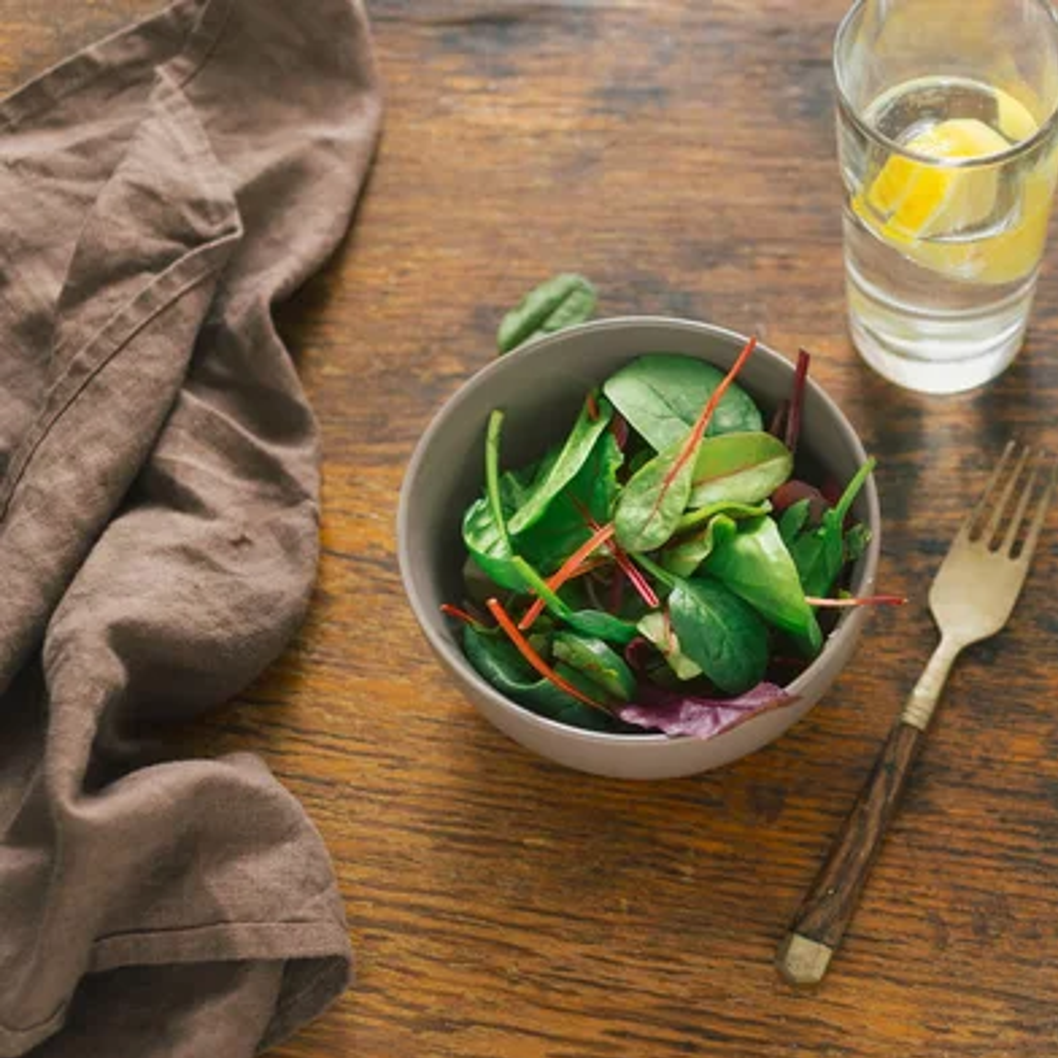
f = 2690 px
Give the depth of the gray ceramic bowl at (538,427) relative to the camera. Use centimeters. A rough figure will do.
=> 86
Let me know the depth of pixel (457,808). Use centimeters. A rough figure will do.
=> 84
Tell me how far into the scene the green salad at (659,557) sits, measured from the camera. Use centimeters. A rough figure will do.
=> 81
What's the length of the vector from the bowl rim at (524,354) to the metal fork at (962,622) (centimeters)? A rough figure will do.
=> 16
What is the direct line distance between the gray ceramic bowl at (538,427) and the green salad at (659,557) (centimeters)? A rough figure will do.
=> 8
How far is the metal fork at (962,622) from me, looking through this camera (centimeters)? A rough figure will do.
=> 86
The bowl rim at (524,354): less than 50 cm from camera? (yes/no)
=> No
